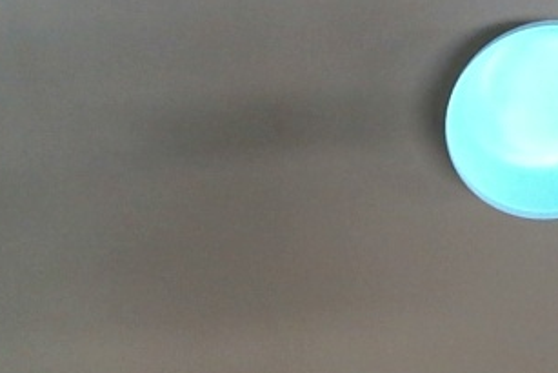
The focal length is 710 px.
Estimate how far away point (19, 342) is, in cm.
55.9
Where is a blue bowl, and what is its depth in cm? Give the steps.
Pixel: (551, 120)
Edge pixels: (550, 20), (550, 217)
Span in the image = 217 - 20 = 197 px
Actual span ~ 12.2 cm
Depth = focal length * actual span / span in the image = 710 * 12.2 / 197 = 44.0 cm
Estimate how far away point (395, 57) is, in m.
0.443
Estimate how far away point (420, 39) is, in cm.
43.8
